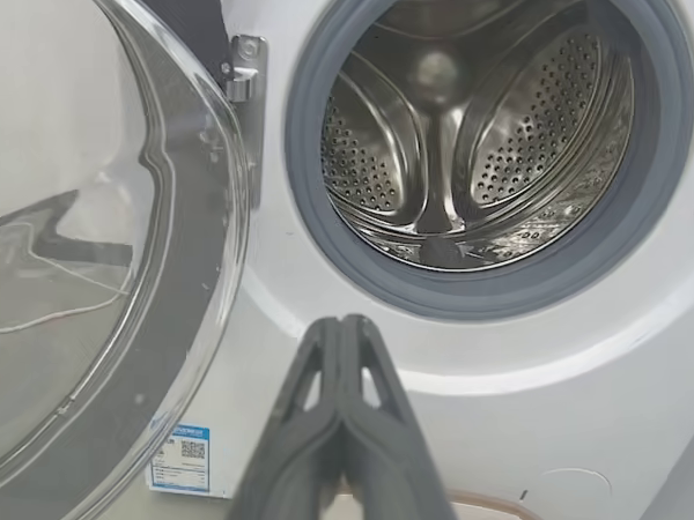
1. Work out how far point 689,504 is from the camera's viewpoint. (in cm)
I'd estimate 77.9 centimeters.
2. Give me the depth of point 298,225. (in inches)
Around 20.5 inches.
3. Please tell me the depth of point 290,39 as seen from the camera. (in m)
The camera is 0.453 meters from point 290,39.
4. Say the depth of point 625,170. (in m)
0.509 meters from the camera.
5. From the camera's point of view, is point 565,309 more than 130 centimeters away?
no
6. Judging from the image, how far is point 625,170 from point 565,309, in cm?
Roughly 14.1 centimeters.
